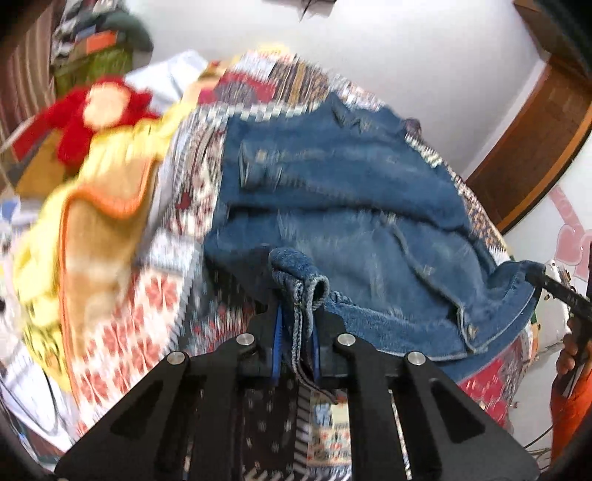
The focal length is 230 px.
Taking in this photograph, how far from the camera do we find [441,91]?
1234 millimetres

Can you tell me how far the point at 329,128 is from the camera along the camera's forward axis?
37.6 cm

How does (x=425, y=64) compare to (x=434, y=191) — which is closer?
(x=434, y=191)

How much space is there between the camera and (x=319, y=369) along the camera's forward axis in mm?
65

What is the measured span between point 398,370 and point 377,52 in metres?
1.72

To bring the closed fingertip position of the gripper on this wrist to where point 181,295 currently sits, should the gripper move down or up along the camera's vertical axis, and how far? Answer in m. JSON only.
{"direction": "down", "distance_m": 0.028}

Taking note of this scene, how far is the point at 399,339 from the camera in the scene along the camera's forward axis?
15.9cm

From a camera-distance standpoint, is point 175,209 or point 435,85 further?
point 435,85

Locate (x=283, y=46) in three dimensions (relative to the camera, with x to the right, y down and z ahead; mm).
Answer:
(-79, -1227, 1066)

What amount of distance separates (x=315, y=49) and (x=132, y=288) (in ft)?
5.20

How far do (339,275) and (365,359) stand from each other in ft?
0.49

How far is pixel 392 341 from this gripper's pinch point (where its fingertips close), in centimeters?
9.6

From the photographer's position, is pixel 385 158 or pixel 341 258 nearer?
pixel 341 258

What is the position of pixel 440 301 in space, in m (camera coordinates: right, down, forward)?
(0.151, 0.066, 0.197)

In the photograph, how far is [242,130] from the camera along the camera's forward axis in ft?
1.10

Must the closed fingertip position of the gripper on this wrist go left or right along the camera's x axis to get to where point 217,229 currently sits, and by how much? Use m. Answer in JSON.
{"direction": "left", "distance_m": 0.090}

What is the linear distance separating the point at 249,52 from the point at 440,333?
88.1 centimetres

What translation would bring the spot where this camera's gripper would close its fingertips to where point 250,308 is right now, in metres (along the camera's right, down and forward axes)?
(-0.049, 0.040, 0.102)

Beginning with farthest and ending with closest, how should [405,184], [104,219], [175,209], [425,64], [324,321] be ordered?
1. [425,64]
2. [405,184]
3. [175,209]
4. [104,219]
5. [324,321]

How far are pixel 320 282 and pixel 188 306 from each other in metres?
0.19

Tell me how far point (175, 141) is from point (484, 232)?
2.182 feet

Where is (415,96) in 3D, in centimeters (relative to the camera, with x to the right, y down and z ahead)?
(91.9, -109.2, 132.2)

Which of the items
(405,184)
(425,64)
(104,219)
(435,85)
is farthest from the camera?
(435,85)

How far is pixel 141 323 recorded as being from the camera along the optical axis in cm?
19.2

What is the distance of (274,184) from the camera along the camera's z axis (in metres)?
0.28

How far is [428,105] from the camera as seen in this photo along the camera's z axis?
1368 mm

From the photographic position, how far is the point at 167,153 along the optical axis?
27.8cm
